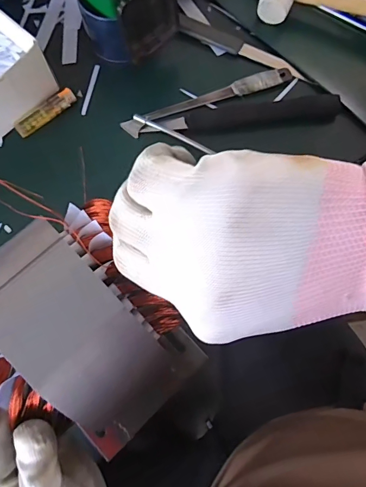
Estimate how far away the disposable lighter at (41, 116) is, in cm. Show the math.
Edges: (18, 133), (73, 92)
Real span ≈ 8.8 cm
Apparent span = √((73 - 18)² + (133 - 92)²) = 69 px
Focal length ≈ 390 px
Distance = focal length × real span / apparent span = 390 × 8.8 / 69 = 49.7 cm
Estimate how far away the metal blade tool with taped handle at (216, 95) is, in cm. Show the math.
Edges: (126, 131), (289, 70)
Real span ≈ 22.4 cm
Apparent span = √((289 - 126)² + (131 - 70)²) = 174 px
Distance = focal length × real span / apparent span = 390 × 22.4 / 174 = 50.2 cm
